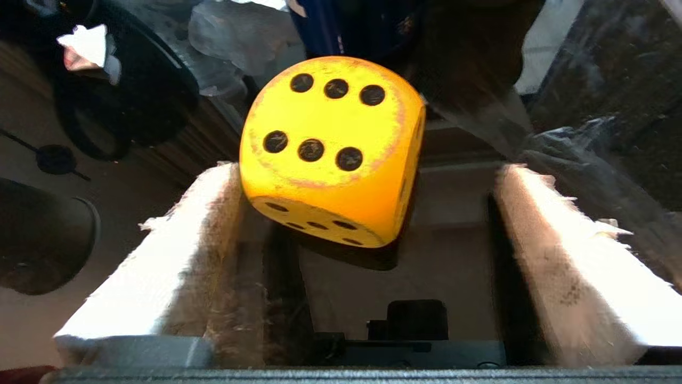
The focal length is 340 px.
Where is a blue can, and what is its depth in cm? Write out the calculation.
Location: (358, 28)
Endpoints: (297, 29), (416, 29)
Apparent span = 416 - 297 = 119 px
Actual span ≈ 5.8 cm
Distance = focal length · actual span / apparent span = 340 · 5.8 / 119 = 16.6 cm
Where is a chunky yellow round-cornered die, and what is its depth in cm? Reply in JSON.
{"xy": [334, 124], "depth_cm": 10.2}
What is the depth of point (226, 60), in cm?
19.4
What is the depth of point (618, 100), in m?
0.139
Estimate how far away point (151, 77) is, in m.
0.201
